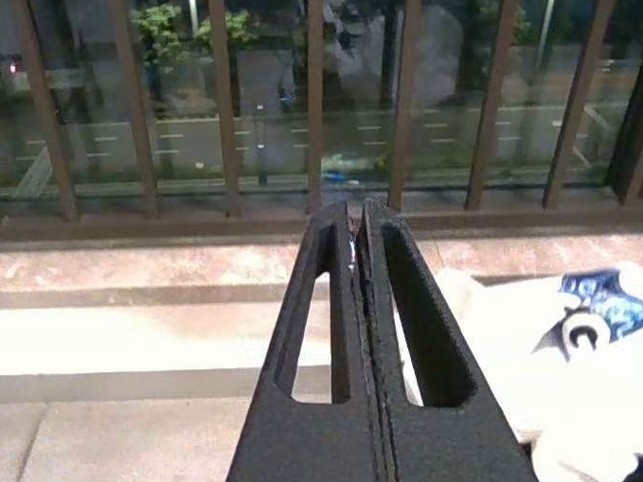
<question>Please tell me the depth of pixel (x=185, y=98) as seen from the camera.
A: 440 mm
B: 859 mm
C: 1677 mm</question>
<answer>B</answer>
<question>If I'm looking through this camera, how far away is the white T-shirt at pixel (x=573, y=372)?
A: 286 mm
B: 135 mm
C: 609 mm</question>
<answer>C</answer>
<question>what depth is pixel (x=80, y=267) at
A: 567 mm
B: 914 mm
C: 1472 mm</question>
<answer>B</answer>
<question>Which is closer: pixel (x=394, y=33), pixel (x=586, y=198)?
A: pixel (x=394, y=33)
B: pixel (x=586, y=198)</question>
<answer>A</answer>
<question>Would you say pixel (x=500, y=159) lies more than 460 mm from where the camera is?
A: Yes
B: No</question>
<answer>A</answer>
